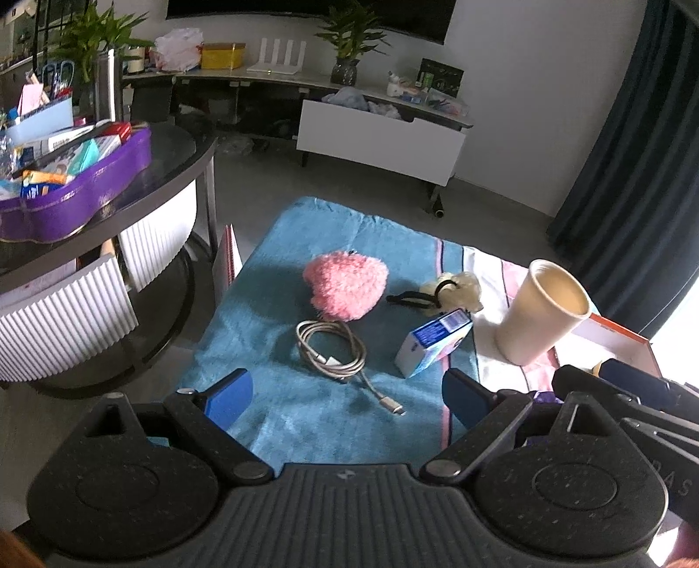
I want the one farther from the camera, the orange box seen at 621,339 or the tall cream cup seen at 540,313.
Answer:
The orange box.
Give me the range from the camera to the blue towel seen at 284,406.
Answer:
25.3 centimeters.
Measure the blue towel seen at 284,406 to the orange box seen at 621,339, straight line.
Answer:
49.1 centimeters.
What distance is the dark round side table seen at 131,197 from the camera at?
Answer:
32.5 centimeters.
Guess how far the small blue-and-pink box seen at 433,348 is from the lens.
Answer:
27.1 centimeters.
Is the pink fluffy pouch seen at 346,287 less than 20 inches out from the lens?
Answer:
Yes.
